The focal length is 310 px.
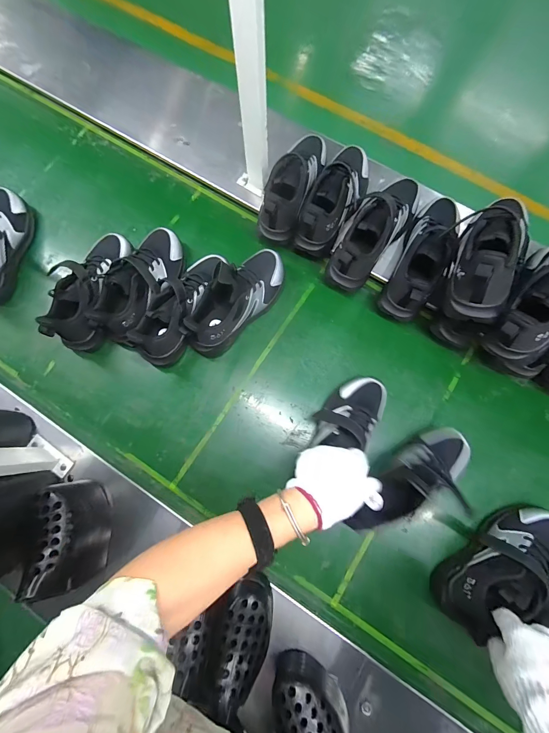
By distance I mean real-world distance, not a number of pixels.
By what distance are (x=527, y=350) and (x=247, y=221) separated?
56.2 centimetres

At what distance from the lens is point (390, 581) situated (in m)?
0.516

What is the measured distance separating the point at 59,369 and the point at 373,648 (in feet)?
2.404

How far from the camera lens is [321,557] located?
0.522 meters

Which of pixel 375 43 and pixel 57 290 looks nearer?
pixel 57 290

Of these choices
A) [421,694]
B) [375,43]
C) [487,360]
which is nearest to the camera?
[421,694]

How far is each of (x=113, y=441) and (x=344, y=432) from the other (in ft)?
1.366

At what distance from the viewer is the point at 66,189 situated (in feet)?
2.257

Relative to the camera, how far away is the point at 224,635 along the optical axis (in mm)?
412

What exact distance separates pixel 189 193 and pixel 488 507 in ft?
2.803

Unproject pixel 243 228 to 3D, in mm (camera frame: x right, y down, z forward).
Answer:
(-68, -299, 665)

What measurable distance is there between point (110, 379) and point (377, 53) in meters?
2.262

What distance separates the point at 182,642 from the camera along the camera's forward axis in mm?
383

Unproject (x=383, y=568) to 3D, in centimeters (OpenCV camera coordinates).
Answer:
(18.4, 34.2, 51.7)

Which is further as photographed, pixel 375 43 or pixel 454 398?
pixel 375 43

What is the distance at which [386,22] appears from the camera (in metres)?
1.800

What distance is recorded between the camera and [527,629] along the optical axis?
34.0cm

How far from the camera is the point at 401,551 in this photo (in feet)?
1.706

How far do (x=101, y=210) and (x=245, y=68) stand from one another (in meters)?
0.419

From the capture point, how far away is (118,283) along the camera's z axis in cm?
52.6

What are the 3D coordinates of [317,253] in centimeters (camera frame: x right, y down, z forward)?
(8.4, -21.9, 59.2)

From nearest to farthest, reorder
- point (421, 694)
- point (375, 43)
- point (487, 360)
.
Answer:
1. point (421, 694)
2. point (487, 360)
3. point (375, 43)

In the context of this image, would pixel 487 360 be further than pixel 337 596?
Yes
